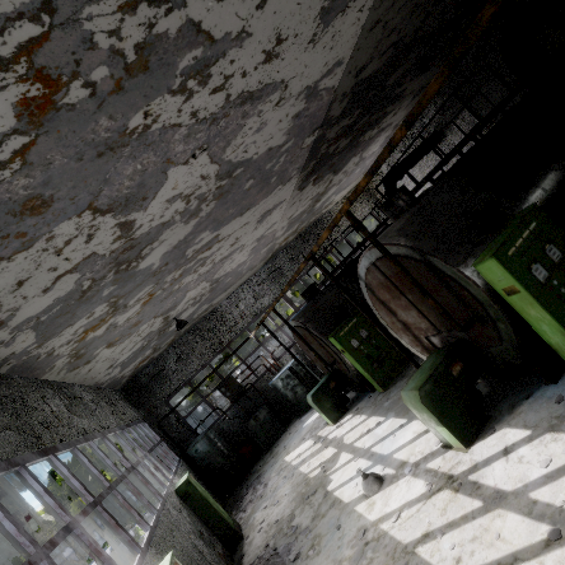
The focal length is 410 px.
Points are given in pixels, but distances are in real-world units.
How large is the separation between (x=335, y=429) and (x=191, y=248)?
7788 millimetres

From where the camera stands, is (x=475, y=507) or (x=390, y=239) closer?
(x=475, y=507)

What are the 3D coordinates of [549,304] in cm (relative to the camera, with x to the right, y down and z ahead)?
(382, 32, 554)

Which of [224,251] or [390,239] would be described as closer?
[390,239]

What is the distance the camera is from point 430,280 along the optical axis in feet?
22.8

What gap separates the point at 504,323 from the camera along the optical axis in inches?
249

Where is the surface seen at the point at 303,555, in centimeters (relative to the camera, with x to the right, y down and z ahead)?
(47, 576, 863)

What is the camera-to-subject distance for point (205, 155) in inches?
288

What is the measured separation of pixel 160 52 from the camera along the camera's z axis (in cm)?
459

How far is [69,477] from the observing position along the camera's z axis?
7308 mm

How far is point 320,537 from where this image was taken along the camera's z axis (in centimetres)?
867

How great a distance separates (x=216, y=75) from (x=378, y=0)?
13.0 ft

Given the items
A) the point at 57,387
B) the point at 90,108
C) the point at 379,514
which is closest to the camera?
the point at 90,108

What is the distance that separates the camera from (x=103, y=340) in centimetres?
1161

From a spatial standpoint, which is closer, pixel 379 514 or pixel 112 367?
pixel 379 514

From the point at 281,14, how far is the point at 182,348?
1753 centimetres

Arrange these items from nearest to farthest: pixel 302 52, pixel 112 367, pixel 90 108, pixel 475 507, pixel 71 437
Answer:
pixel 90 108 → pixel 475 507 → pixel 302 52 → pixel 71 437 → pixel 112 367

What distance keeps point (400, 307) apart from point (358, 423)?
5.63 meters

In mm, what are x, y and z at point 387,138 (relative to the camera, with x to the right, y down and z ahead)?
(5310, -7250, 20010)

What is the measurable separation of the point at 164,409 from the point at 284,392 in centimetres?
576

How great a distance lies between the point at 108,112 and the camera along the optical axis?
476 cm

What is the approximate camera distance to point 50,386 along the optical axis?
1048 cm

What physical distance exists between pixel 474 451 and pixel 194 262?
866 cm
